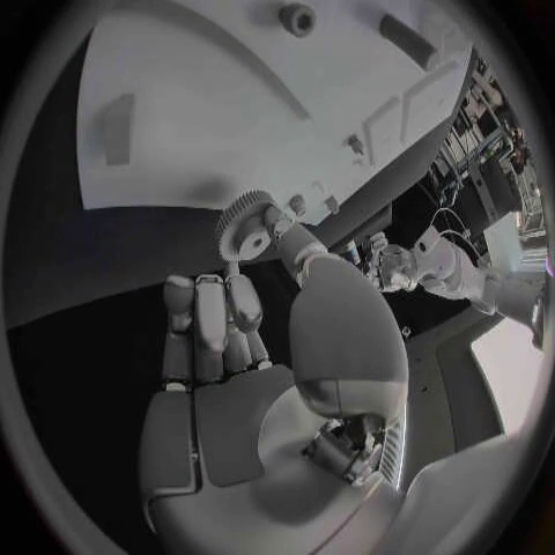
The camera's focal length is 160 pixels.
[request] Is point <286, 152> less than 9 inches out from the lens?
[reply] yes
[request] Is the small toothed gear at pixel <243, 226> less than 7.9 inches out from the lens?
[reply] yes
[request] Is point <242, 191> less than 9.3 inches out from the lens?
[reply] yes
[request] Is point <297, 109> less than 1.7 inches out from the lens?
[reply] no
[request] Is point <302, 149> less than 7 inches out from the lens?
[reply] yes
[request] Is point <341, 176> less than 6 inches out from the lens?
[reply] no
